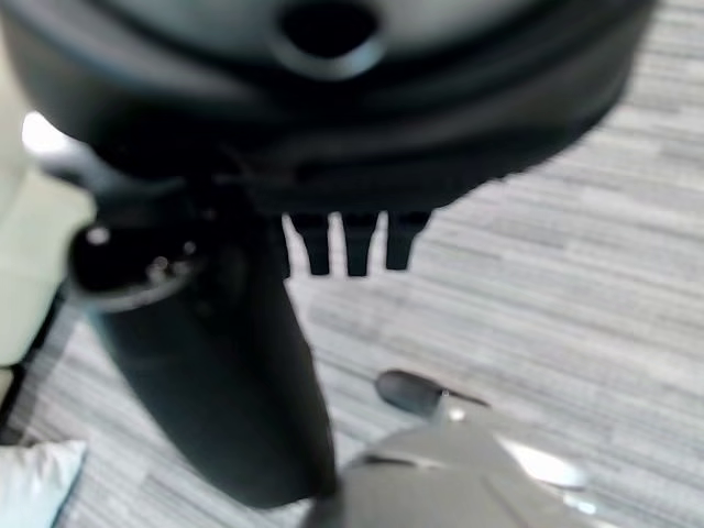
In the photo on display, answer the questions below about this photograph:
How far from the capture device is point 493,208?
1.950 feet

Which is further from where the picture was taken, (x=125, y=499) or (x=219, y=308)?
(x=125, y=499)

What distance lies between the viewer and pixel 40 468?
2.028 feet

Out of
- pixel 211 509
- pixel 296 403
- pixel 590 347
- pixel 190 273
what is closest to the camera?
pixel 190 273

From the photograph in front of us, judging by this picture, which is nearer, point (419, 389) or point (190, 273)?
point (190, 273)

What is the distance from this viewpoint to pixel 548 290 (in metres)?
0.546

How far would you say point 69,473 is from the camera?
2.133ft

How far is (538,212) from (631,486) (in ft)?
1.420

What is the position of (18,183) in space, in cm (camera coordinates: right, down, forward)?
(-59.8, -16.6, 59.0)

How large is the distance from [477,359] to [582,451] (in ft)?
0.627

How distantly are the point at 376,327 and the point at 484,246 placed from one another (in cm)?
23.8

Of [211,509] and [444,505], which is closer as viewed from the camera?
[444,505]

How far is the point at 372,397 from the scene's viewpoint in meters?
0.580

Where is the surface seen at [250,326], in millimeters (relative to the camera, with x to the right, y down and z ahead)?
(-22, 11, 74)

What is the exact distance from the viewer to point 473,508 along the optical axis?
160 millimetres

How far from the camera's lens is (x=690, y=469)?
1.503 ft

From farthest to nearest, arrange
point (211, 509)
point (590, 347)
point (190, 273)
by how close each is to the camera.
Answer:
point (211, 509) → point (590, 347) → point (190, 273)

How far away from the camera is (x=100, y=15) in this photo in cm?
4.4

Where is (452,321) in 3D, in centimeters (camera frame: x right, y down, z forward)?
(17.4, 8.0, 56.9)

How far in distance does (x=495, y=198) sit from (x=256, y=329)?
2.007ft

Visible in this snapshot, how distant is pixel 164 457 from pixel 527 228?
81.6 centimetres

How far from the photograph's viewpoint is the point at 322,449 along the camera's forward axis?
106mm

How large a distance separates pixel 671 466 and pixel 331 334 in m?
0.544
